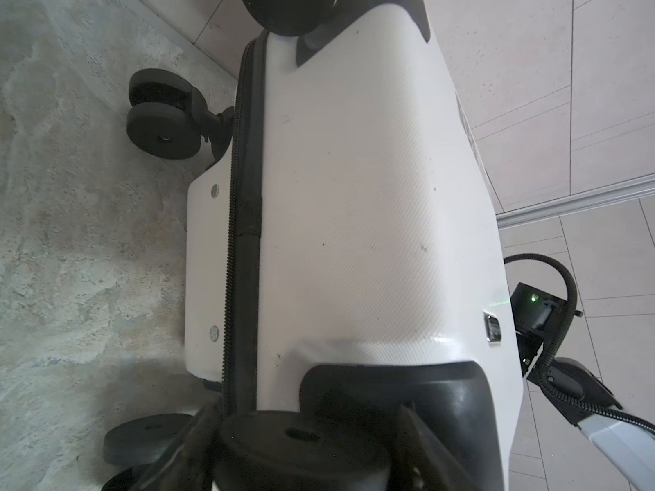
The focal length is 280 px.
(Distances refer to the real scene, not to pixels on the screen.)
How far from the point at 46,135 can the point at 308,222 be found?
21.1 cm

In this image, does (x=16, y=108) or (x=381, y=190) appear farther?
(x=16, y=108)

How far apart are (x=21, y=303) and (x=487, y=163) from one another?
2.323ft

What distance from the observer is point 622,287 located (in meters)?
0.656

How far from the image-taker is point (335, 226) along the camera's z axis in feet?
0.391

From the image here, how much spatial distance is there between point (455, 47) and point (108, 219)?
1.397 feet

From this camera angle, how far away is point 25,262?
6.29 inches

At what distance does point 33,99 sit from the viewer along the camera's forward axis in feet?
0.600

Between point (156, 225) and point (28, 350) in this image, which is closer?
point (28, 350)

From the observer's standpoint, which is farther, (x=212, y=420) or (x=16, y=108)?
(x=16, y=108)

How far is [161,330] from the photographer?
0.215 metres

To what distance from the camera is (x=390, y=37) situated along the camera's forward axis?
0.132m

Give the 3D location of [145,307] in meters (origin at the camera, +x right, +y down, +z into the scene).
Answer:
(-0.149, 0.047, 0.209)

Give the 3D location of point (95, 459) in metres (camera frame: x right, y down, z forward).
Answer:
(-0.157, 0.135, 0.165)

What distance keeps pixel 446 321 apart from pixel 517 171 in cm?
66.3

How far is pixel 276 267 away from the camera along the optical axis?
0.130 m

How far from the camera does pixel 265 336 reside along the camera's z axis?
0.411 feet

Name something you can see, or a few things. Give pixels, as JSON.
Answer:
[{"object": "black ribbed zip band", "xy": [247, 213]}]
